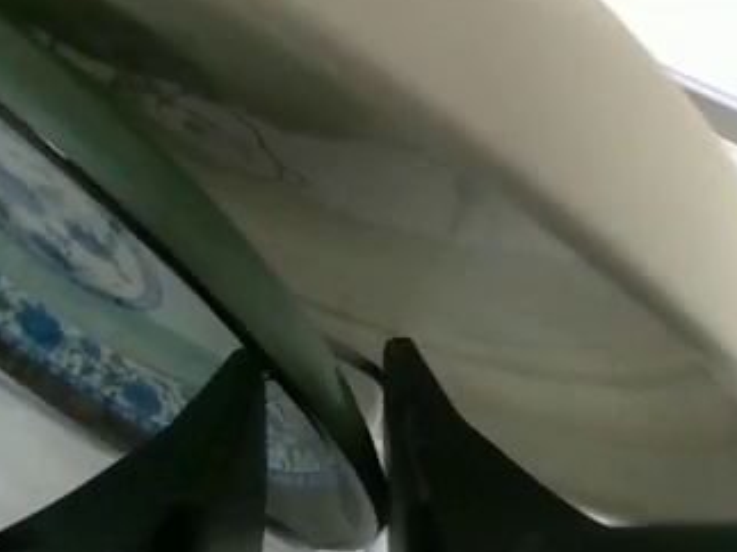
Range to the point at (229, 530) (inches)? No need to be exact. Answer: Somewhere near 4 inches.
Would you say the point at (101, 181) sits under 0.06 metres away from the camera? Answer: no
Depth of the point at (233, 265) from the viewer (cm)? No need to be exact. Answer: Looks like 10 centimetres.
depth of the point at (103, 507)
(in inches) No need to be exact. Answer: The point at (103, 507) sits about 3 inches away.
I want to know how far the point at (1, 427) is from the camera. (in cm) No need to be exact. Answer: Depth: 23 centimetres.
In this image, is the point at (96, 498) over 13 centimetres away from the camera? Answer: no
